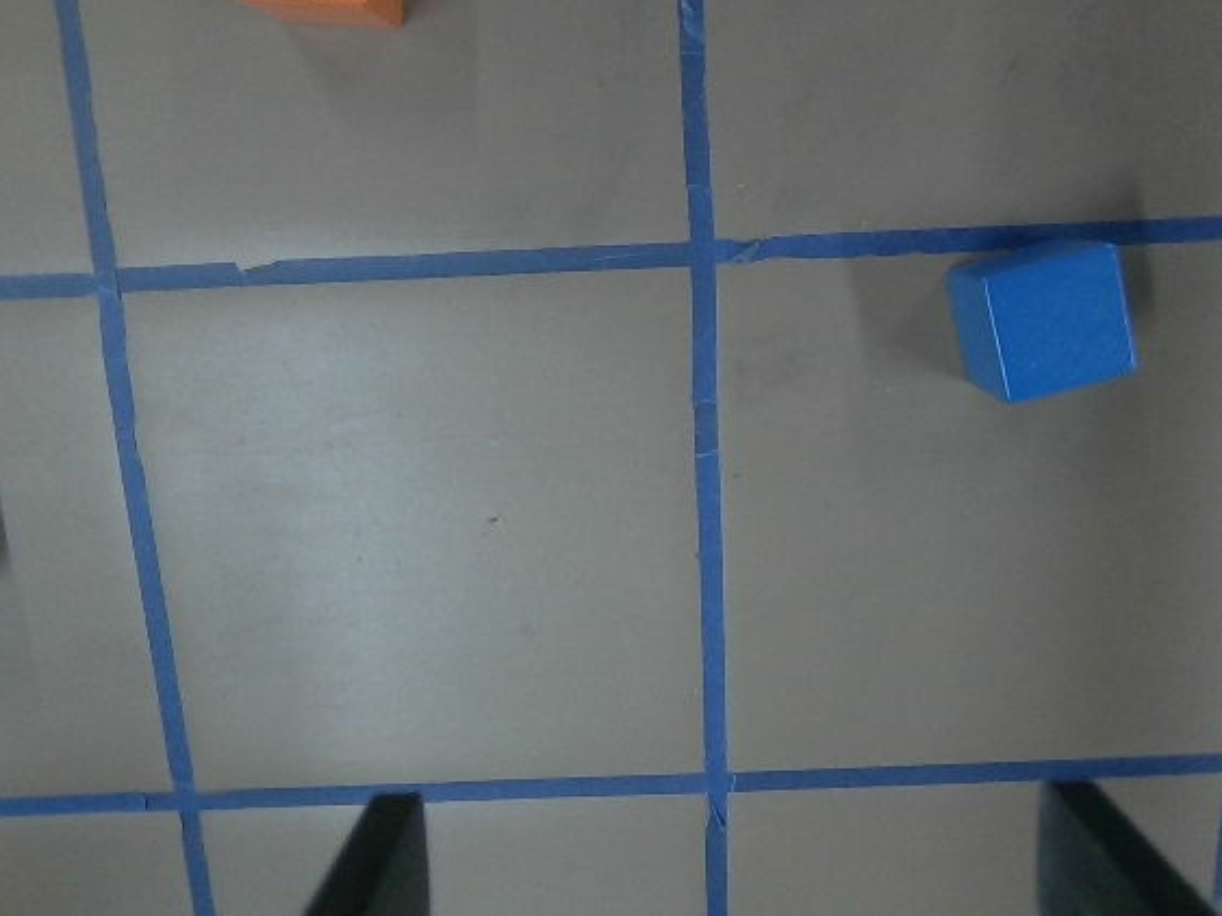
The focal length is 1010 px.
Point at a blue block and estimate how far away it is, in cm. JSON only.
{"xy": [1040, 313], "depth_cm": 36.2}
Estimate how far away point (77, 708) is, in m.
0.456
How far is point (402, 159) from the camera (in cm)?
40.3
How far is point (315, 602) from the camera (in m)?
0.444
